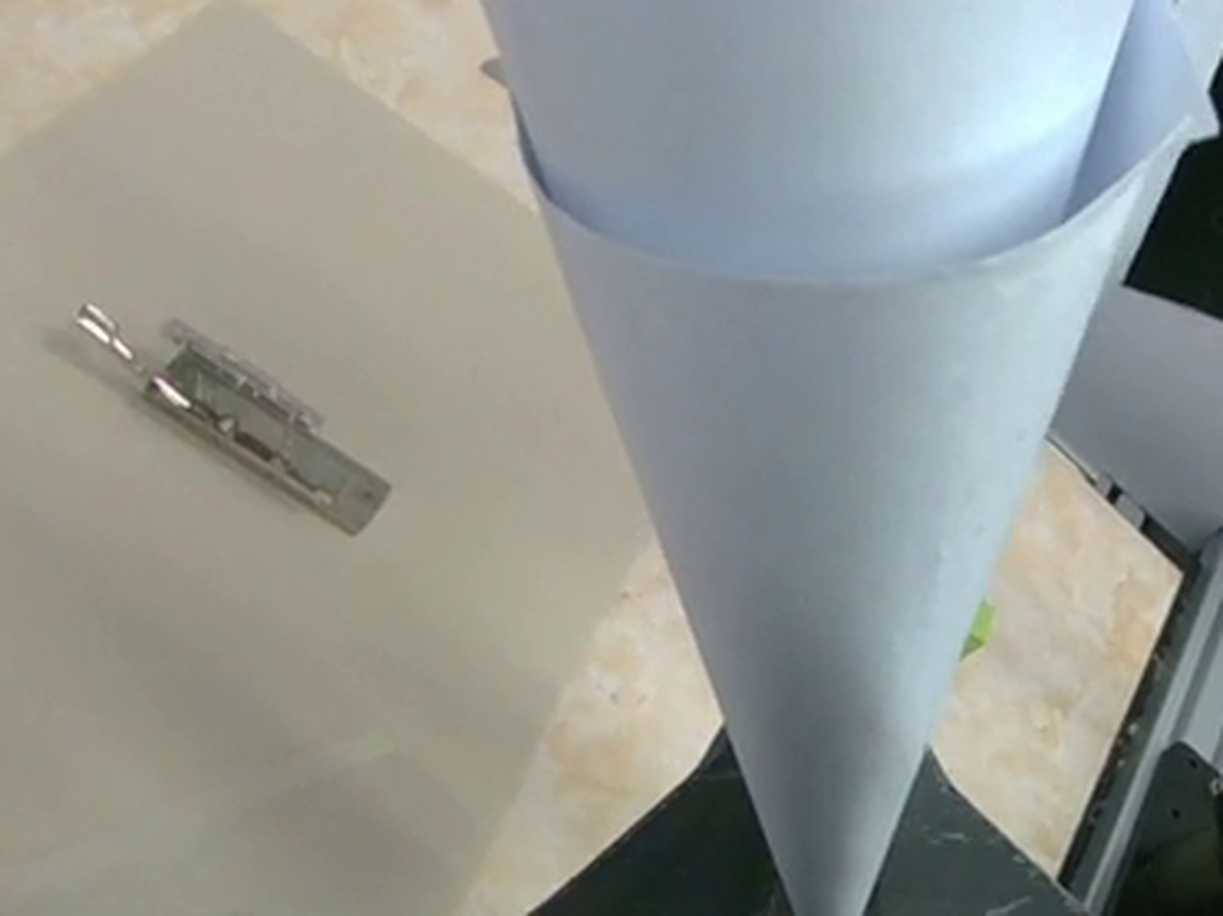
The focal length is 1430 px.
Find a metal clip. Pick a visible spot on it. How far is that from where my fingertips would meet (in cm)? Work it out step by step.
Where the fingertips would meet: at (825, 699), depth ≈ 14.9 cm
Metal clip: at (202, 383), depth ≈ 57.2 cm
Ahead = object depth − fingertip depth = 57.2 − 14.9 = 42.3 cm
Right of the fingertips ≈ -25.1 cm
Down from the fingertips ≈ -7.2 cm
Total distance = √(ahead² + right² + down²) = √(42.3² + (-25.1)² + (-7.2)²) = 49.7 cm
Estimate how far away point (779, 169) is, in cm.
6.9
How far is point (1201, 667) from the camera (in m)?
0.849
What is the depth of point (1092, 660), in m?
0.799
